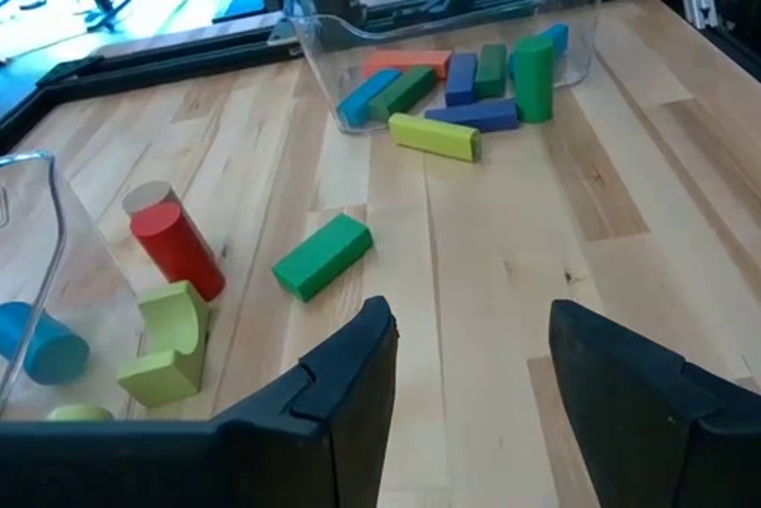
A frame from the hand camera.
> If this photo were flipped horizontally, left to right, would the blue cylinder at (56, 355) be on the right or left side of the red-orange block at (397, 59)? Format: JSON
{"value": "right"}
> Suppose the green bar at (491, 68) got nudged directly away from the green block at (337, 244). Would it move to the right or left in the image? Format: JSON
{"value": "right"}
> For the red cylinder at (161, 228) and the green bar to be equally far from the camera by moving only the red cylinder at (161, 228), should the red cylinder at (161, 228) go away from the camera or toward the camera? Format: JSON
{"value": "away from the camera"}
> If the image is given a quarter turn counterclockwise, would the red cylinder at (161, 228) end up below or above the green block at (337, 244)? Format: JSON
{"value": "below"}
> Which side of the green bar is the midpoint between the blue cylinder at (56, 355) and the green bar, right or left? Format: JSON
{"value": "left"}
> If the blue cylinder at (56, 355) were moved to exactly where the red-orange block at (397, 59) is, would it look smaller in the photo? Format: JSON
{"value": "yes"}
